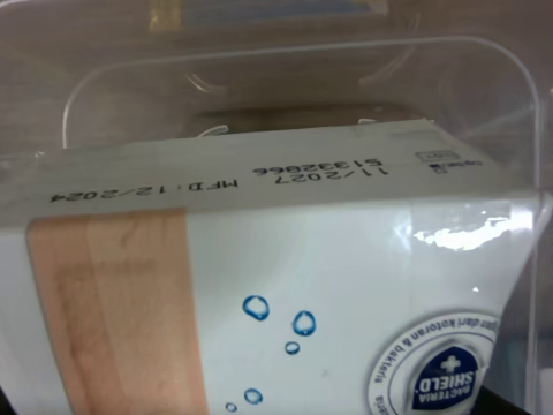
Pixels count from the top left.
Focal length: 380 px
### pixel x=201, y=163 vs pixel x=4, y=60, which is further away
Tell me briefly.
Pixel x=4, y=60 is deeper.

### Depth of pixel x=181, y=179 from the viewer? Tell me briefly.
Approximately 0.061 m.

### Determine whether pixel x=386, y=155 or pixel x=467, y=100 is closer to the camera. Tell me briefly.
Pixel x=386, y=155 is closest.

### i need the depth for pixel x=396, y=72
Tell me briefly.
Roughly 0.156 m from the viewpoint.

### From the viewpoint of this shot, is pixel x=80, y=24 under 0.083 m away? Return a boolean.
False

